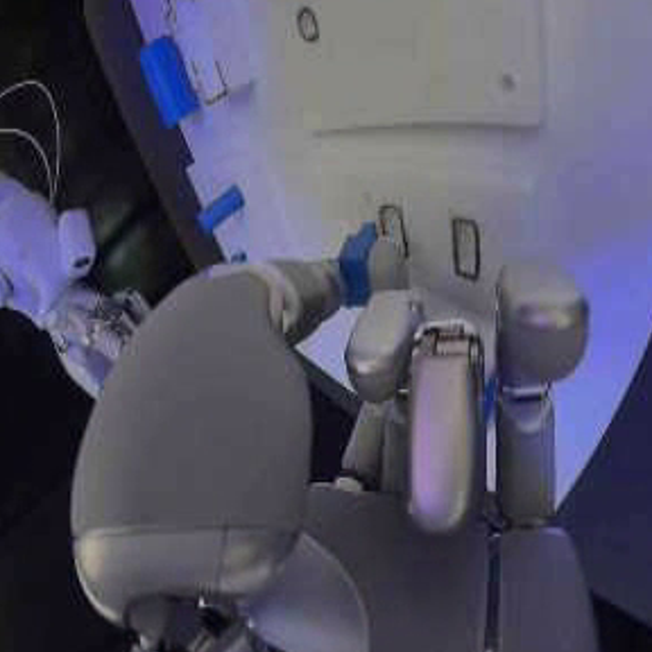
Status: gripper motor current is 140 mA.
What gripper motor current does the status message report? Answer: The reported gripper motor current is 140 mA.
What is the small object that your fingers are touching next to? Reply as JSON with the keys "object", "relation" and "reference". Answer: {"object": "small blue piece", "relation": "next to", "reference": "grey robotic fingertip"}
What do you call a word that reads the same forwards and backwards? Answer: A palindrome
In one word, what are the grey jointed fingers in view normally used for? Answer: Grasping
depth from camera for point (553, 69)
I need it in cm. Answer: approximately 6.1 centimeters
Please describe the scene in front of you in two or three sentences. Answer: A grey robotic hand with rounded fingers reaches over a pale surface and holds a small blue object. More blue pieces lie near the left edge of the surface, and there are dark outlines marked on it. At the far left, part of another white robotic device with thin white cables shows against a dark background.
